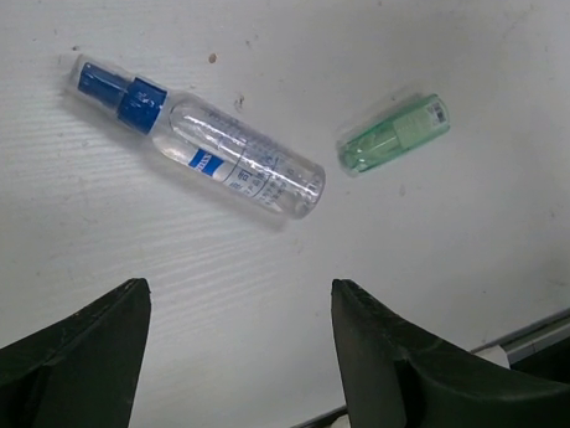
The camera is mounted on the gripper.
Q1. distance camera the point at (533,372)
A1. The picture puts the point at (533,372) at a depth of 35.5 cm.

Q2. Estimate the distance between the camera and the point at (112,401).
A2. Seen from the camera, the point at (112,401) lies at a depth of 10.8 cm.

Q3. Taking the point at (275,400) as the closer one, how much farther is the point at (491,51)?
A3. The depth gap between the point at (275,400) and the farther point at (491,51) is 11.2 cm.

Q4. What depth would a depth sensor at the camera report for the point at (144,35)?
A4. The camera is separated from the point at (144,35) by 24.8 cm.

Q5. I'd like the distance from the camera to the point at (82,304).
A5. The camera depth at the point at (82,304) is 21.9 cm.

